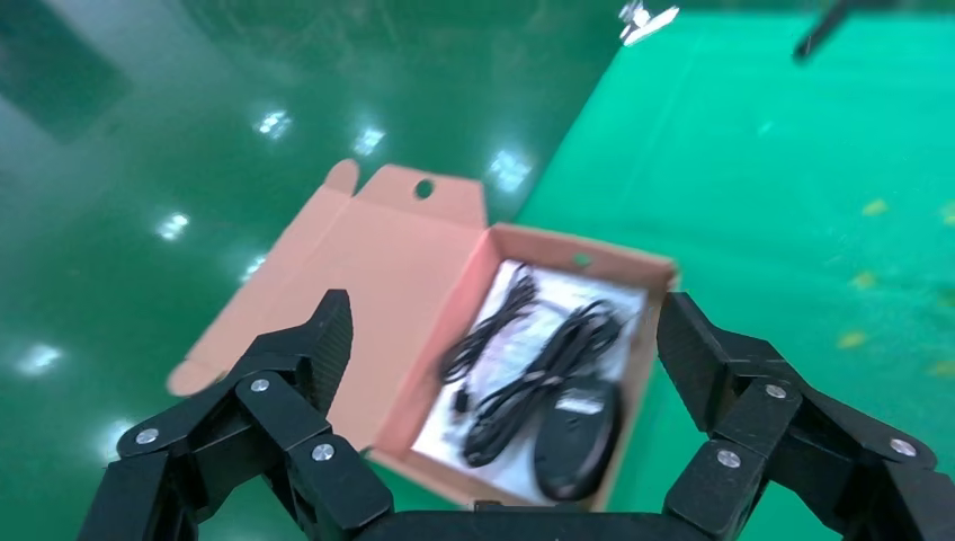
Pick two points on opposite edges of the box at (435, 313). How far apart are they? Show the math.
Real size ≈ 26.1 cm
Edges: (379, 462), (482, 194)
Apparent size = √((482 − 379)² + (462 − 194)²) = 287 px
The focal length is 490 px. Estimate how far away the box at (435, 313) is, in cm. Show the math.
Distance from the camera = focal length × real size / apparent size = 490 × 26.1 / 287 = 44.6 cm
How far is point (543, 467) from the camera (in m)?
0.351
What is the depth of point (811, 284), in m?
0.396
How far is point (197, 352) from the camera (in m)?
0.488
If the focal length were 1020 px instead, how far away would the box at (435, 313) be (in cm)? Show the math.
Distance from the camera = focal length × real size / apparent size = 1020 × 26.1 / 287 = 92.8 cm
